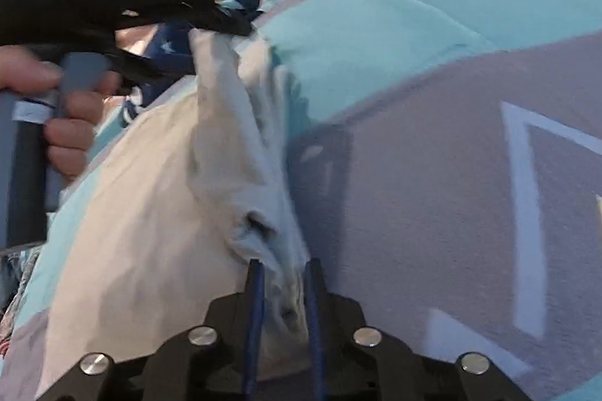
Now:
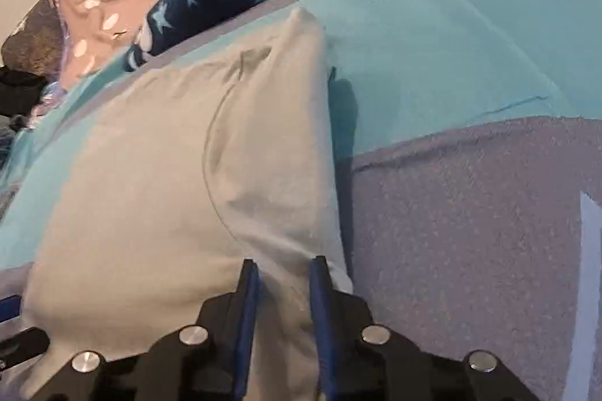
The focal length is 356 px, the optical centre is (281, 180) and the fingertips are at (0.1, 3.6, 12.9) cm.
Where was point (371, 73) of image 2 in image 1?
[320, 69]
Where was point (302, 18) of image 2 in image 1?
[260, 39]
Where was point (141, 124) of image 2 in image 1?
[140, 157]
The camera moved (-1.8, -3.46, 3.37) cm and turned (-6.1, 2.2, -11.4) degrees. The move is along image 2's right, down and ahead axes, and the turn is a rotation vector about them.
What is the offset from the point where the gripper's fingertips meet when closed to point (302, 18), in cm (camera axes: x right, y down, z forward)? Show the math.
In image 1: (260, 39)
Lens distortion: too large to triangulate
Estimated depth ≈ 23.8 cm
Right of the camera ≈ 1.5 cm
Down from the camera ≈ -11.7 cm
From the fingertips = (right, down, depth) - fingertips = (1.5, -11.7, 23.8) - (0.1, 3.6, 12.9) = (1.4, -15.3, 10.9) cm
Is that point where the fingertips would close? no
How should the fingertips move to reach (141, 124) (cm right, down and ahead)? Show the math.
In image 1: (140, 157)
Lens distortion: small
Corrected for the turn = (140, 157) rotated by (6.1, -2.2, 11.4) degrees = (133, 88)
Shift in y = 88 - 124 = -36 px
Pixels from centre = 88 - 180 = -92 px
Depth = (focal length · move down - pixels from centre · move ahead) / shift = (356 · (-3.46) - (-92) · 3.37) / (-36) = (-1231.76 - (-310.04)) / (-36) = -921.72 / (-36) = 25.6 cm
Right of the camera ≈ -10.7 cm
Down from the camera ≈ -4.2 cm
From the fingertips = (right, down, depth) - fingertips = (-10.7, -4.2, 25.6) - (0.1, 3.6, 12.9) = (-10.8, -7.8, 12.7) cm
Is that point where the fingertips would close? no
